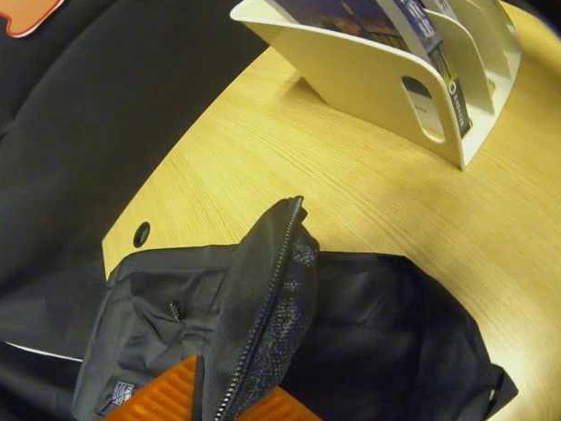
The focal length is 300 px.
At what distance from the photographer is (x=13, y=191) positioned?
408mm

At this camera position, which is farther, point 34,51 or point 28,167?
point 28,167

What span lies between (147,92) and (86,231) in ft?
1.309

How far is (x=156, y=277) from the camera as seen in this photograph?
0.335m

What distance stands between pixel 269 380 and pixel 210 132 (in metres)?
0.529

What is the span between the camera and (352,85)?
0.275 meters

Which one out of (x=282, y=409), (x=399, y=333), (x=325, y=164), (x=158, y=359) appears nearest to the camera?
(x=282, y=409)

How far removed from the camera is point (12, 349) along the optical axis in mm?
506

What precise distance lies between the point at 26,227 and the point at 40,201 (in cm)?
8.7

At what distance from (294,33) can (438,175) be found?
0.665ft

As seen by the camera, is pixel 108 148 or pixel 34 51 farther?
pixel 108 148

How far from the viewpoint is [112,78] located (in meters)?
0.422

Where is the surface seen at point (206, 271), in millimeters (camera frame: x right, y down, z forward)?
(-85, 80, 325)

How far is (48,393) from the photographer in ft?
1.438

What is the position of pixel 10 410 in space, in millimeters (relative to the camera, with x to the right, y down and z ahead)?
(-611, 546, 305)

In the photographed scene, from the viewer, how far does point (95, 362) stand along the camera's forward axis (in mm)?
266

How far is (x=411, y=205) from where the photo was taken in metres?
0.272

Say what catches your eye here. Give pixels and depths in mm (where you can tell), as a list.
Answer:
- schoolbag (385, 329): 197 mm
- table (532, 210)
- bookshelf (385, 81): 219 mm
